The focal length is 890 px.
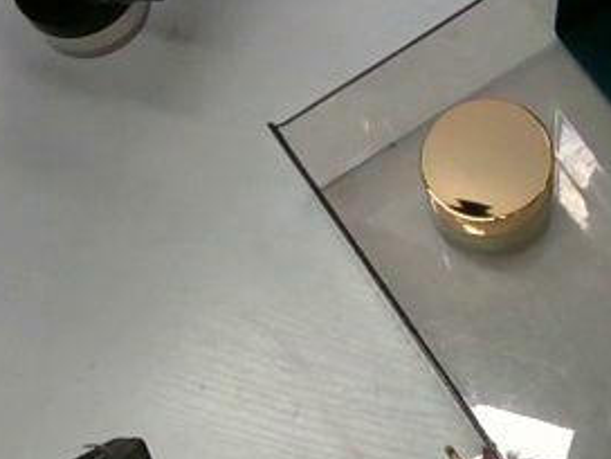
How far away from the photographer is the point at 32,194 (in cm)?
45.3

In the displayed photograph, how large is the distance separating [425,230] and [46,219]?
184 mm

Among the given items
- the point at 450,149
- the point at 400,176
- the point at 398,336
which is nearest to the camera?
the point at 450,149

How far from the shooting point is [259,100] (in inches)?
17.73

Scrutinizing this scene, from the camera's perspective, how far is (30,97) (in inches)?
18.65

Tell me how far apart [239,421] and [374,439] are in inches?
2.40

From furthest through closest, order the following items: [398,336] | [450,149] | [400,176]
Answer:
[400,176] → [398,336] → [450,149]

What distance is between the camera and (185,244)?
0.43 metres

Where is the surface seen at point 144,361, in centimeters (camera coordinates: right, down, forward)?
(-7.2, 6.1, 41.1)

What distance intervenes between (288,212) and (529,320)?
0.12 metres

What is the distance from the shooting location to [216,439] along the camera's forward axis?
0.39 meters

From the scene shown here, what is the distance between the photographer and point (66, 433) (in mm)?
406

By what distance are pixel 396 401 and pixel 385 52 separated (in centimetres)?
17.4

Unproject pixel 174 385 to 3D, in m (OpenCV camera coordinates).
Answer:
(-0.059, 0.071, 0.405)

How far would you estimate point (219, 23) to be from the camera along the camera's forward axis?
1.544 ft

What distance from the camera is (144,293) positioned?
0.42m

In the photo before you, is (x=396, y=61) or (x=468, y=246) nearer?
(x=468, y=246)

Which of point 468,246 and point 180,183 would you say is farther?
point 180,183

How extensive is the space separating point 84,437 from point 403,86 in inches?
8.75

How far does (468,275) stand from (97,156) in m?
0.19

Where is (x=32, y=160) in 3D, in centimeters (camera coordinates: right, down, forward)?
(-13.3, -3.2, 46.0)

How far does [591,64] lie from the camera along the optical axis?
0.42m
